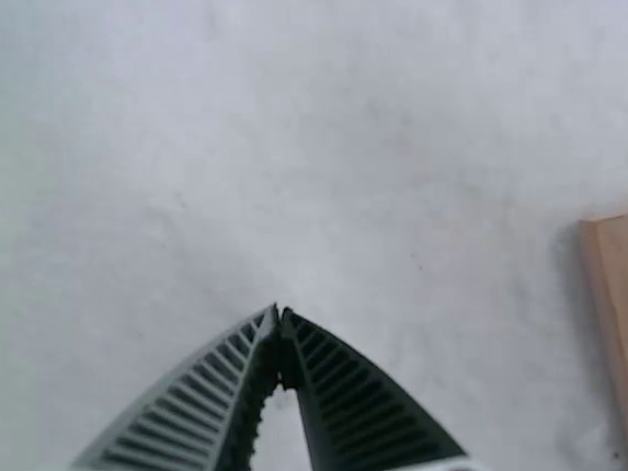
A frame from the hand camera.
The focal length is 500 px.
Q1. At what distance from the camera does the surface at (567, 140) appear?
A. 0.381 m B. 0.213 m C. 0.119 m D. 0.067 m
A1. C

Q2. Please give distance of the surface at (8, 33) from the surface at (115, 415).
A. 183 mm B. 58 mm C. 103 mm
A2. C

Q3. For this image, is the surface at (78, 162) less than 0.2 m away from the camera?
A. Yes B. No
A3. A

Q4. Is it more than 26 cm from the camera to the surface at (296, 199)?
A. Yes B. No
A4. B

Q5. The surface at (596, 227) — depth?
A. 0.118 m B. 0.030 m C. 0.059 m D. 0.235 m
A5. A

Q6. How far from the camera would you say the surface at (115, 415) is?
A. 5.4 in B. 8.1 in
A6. A

